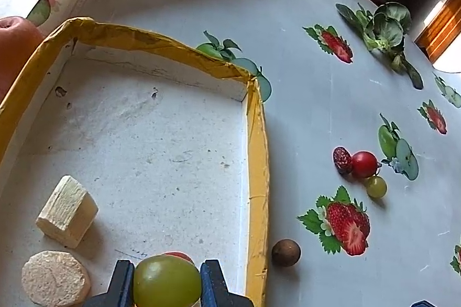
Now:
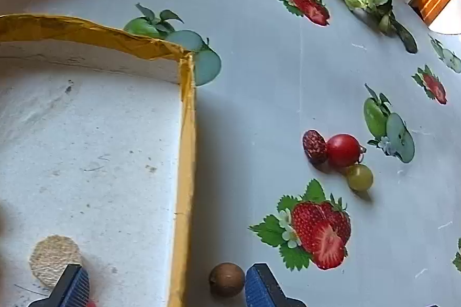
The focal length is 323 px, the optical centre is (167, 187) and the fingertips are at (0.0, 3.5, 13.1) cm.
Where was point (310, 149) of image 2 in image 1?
[340, 161]
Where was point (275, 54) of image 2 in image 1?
[312, 84]
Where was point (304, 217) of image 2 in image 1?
[335, 214]
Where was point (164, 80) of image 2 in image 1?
[230, 97]
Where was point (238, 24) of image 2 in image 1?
[283, 56]
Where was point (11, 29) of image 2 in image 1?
[108, 36]
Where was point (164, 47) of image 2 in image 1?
[235, 70]
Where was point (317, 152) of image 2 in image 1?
[345, 164]
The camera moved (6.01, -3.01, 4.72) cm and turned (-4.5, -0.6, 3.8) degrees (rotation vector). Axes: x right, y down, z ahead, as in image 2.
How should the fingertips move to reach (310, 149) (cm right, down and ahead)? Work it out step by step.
Match in image 1: (340, 161)
Lens distortion: too large to triangulate
Depth ≈ 24.5 cm
Right of the camera ≈ 11.8 cm
Down from the camera ≈ -3.1 cm
Offset = (right, down, depth) − fingertips = (11.8, -3.1, 24.5) − (0.0, 3.5, 13.1) = (11.8, -6.6, 11.4) cm
Between the fingers? no
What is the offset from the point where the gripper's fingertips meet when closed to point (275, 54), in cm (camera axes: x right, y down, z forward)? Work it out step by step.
Match in image 1: (312, 84)
Lens distortion: too large to triangulate
Depth ≈ 28.0 cm
Right of the camera ≈ 10.5 cm
Down from the camera ≈ -12.8 cm
Offset = (right, down, depth) − fingertips = (10.5, -12.8, 28.0) − (0.0, 3.5, 13.1) = (10.5, -16.3, 14.9) cm
Between the fingers? no
